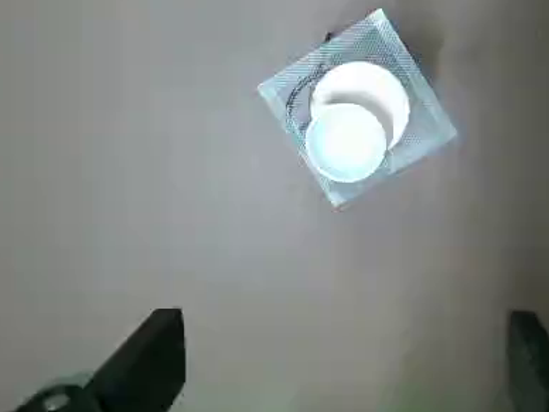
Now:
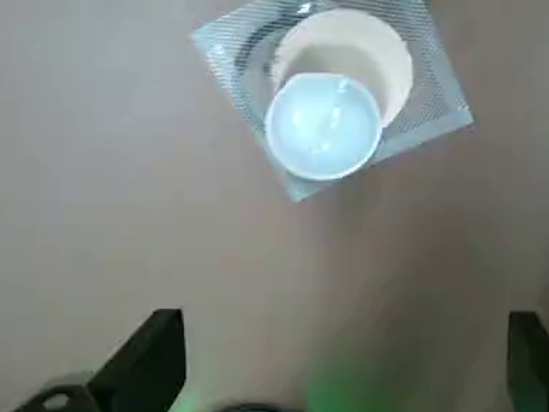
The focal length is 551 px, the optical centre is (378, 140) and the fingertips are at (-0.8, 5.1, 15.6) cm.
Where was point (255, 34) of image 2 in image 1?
[299, 84]
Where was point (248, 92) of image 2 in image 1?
[295, 125]
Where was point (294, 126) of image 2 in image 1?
[325, 142]
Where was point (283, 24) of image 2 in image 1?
[317, 76]
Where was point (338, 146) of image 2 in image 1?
[358, 156]
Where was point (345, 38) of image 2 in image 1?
[359, 84]
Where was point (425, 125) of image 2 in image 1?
[422, 142]
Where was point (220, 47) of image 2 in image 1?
[275, 93]
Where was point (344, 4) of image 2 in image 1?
[355, 59]
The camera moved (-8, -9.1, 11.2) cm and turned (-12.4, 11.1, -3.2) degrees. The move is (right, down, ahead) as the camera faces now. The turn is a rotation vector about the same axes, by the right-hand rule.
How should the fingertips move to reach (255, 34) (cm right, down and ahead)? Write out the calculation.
Same point in image 1: (299, 84)
Lens distortion: small
Without the rotation = (299, 84) rotated by (12.4, -11.1, 3.2) degrees = (185, -56)
Parallax in y = -56 − 34 = -90 px
Pixels from centre = -56 − 140 = -196 px
Depth = (focal length × move down − pixels from centre × move ahead) ÷ parallax = (551 × (-9.1) − (-196) × 11.2) ÷ (-90) = (-5014.1 − (-2195.2)) ÷ (-90) = -2818.9 ÷ (-90) = 31.3 cm
Right of the camera = (x − centre x) × depth ÷ focal length = (255 − 378) × 31.3 ÷ 551 = -7.0 cm
Down from the camera = (y − centre y) × depth ÷ focal length = (34 − 140) × 31.3 ÷ 551 = -6.0 cm
From the fingertips = (right, down, depth) − fingertips = (-7.0, -6.0, 31.3) − (-0.8, 5.1, 15.6) = (-6.2, -11.1, 15.7) cm
Between the fingers? no
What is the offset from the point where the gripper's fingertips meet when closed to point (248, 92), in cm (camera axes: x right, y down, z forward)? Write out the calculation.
Same point in image 1: (295, 125)
Lens distortion: small
Without the rotation = (295, 125) rotated by (12.4, -11.1, 3.2) degrees = (181, -9)
Parallax in y = -9 − 92 = -101 px
Pixels from centre = -9 − 140 = -149 px
Depth = (focal length × move down − pixels from centre × move ahead) ÷ parallax = (551 × (-9.1) − (-149) × 11.2) ÷ (-101) = (-5014.1 − (-1668.8)) ÷ (-101) = -3345.3 ÷ (-101) = 33.1 cm
Right of the camera = (x − centre x) × depth ÷ focal length = (248 − 378) × 33.1 ÷ 551 = -7.8 cm
Down from the camera = (y − centre y) × depth ÷ focal length = (92 − 140) × 33.1 ÷ 551 = -2.9 cm
From the fingertips = (right, down, depth) − fingertips = (-7.8, -2.9, 33.1) − (-0.8, 5.1, 15.6) = (-7.0, -8.0, 17.5) cm
Between the fingers? no
